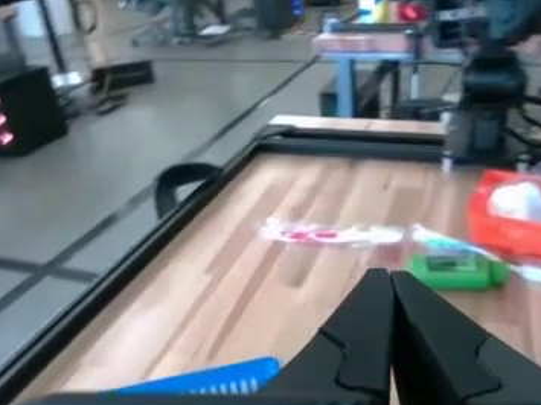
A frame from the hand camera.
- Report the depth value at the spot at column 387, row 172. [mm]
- I'd say 739mm.
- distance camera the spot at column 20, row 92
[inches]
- Looks like 134.1in.
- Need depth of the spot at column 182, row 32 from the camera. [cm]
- The depth is 534.7cm.
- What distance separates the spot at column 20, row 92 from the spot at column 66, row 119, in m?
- 0.438m
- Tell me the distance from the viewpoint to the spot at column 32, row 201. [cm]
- 282.2cm.
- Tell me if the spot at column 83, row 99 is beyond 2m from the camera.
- Yep
